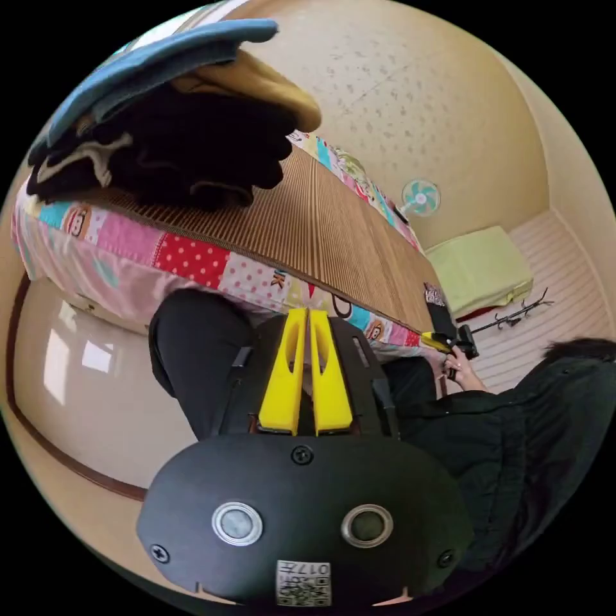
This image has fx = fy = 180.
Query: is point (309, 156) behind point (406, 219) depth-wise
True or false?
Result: False.
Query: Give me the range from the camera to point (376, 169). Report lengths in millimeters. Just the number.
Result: 1480
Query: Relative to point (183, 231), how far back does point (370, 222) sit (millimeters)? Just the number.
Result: 643
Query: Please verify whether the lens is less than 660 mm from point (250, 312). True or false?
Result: True.
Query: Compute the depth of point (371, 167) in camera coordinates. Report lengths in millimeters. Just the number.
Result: 1474
